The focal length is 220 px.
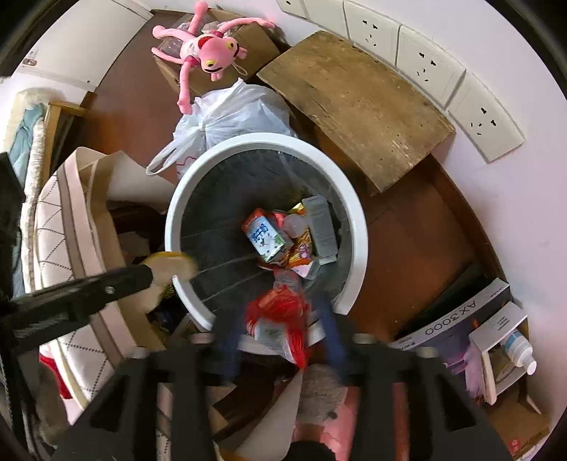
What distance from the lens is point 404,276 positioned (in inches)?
16.24

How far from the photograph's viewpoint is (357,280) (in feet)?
0.629

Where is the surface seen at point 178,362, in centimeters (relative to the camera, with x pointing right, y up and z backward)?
(-3.8, -4.4, -6.4)

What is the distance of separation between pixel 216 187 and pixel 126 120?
39.48 inches

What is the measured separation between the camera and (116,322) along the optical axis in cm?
23.0

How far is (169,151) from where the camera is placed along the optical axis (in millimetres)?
402

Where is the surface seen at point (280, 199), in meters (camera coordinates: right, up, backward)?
(-0.003, 0.075, -0.388)

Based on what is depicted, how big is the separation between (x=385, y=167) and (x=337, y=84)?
5.54 inches

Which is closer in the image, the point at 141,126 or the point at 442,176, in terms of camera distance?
the point at 442,176

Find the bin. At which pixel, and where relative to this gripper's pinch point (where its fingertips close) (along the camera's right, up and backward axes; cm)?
(170,226), offset (-15.0, 5.6, -13.6)

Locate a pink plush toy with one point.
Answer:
(209,53)

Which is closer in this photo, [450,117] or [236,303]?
[450,117]

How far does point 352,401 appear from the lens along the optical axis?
44.8cm

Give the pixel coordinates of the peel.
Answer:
(174, 264)

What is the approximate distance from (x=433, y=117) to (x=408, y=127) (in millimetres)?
45

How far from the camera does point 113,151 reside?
80.6cm

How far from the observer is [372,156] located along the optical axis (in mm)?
237

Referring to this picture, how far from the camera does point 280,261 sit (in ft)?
1.297

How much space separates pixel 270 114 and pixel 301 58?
13.9cm

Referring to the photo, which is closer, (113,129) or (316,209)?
(316,209)
